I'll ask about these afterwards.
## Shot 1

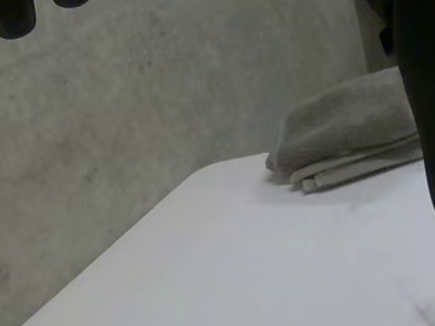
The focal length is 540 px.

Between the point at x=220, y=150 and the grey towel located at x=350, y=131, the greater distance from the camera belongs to the point at x=220, y=150.
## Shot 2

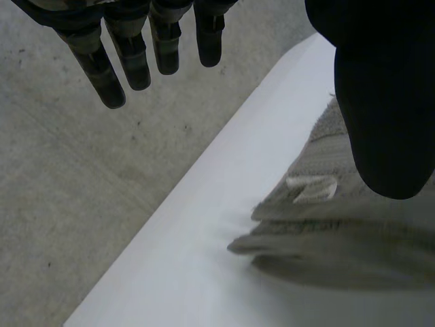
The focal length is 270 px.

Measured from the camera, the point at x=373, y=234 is 185 millimetres away.
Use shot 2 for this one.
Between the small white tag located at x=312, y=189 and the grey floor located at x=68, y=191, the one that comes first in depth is the small white tag.
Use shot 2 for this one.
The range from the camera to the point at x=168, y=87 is 673 millimetres.
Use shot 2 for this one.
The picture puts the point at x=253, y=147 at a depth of 454 millimetres.
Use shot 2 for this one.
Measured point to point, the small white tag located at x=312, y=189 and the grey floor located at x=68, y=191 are 501 millimetres apart.
